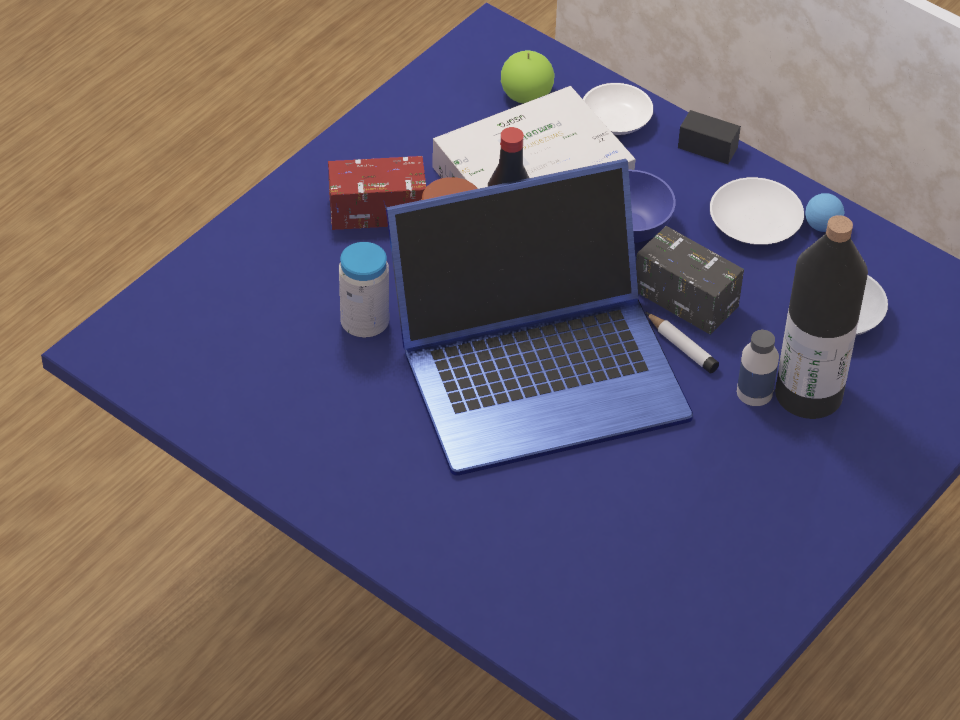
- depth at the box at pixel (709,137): 3.43 metres
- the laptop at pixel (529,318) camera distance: 3.23 metres
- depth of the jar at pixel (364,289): 3.15 metres
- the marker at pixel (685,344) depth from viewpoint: 3.20 metres
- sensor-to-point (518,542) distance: 3.00 metres
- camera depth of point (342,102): 4.43 metres
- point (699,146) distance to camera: 3.45 metres
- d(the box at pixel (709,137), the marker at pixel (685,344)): 0.37 metres
